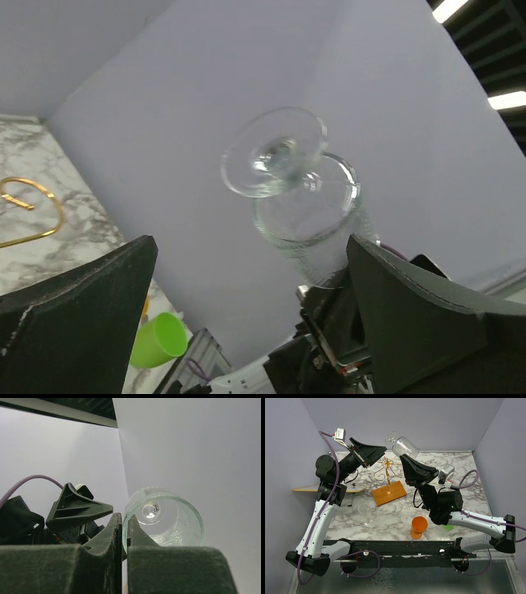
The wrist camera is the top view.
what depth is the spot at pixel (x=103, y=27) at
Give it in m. 0.729 metres
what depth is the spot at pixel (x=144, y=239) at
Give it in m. 0.137 metres
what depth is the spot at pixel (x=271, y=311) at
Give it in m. 0.894 metres
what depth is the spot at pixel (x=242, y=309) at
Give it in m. 0.908 metres
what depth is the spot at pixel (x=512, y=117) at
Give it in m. 2.249 metres
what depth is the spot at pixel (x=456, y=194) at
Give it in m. 0.754 metres
